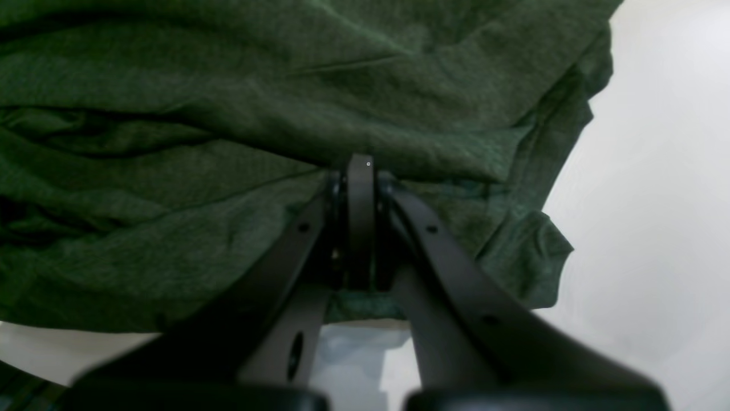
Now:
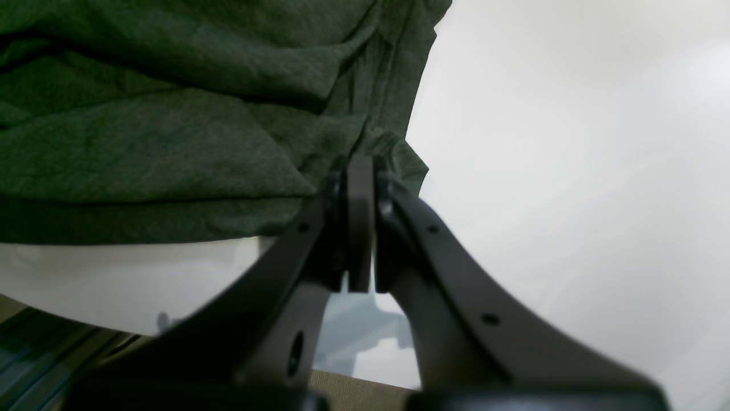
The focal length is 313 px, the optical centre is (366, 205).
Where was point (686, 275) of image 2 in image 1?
[685, 286]
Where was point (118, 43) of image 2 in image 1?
moved
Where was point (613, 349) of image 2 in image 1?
hidden
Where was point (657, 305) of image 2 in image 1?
[651, 321]
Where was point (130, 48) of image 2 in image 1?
moved
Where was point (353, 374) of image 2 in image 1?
out of view
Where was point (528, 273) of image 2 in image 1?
hidden
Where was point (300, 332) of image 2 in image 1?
on the gripper
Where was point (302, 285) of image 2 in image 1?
on the gripper
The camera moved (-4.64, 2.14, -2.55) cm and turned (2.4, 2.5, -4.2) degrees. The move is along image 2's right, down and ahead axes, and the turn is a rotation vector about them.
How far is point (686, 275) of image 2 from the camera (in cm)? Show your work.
In image 1: (685, 286)
Lens distortion: small
With the camera's turn undone = (685, 286) rotated by (-2.4, -2.5, 4.2) degrees = (655, 319)
Disparity in y = 319 - 275 = 44 px
Pixels from centre = 319 - 205 = 114 px
Depth = (focal length * move down - pixels from centre * move ahead) / disparity = (313 * 2.14 - 114 * (-2.55)) / 44 = (669.82 - (-290.7)) / 44 = 960.52 / 44 = 21.8 cm
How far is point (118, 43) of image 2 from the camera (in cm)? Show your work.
In image 1: it moved, so can't triangulate
Depth ~ 14.1 cm
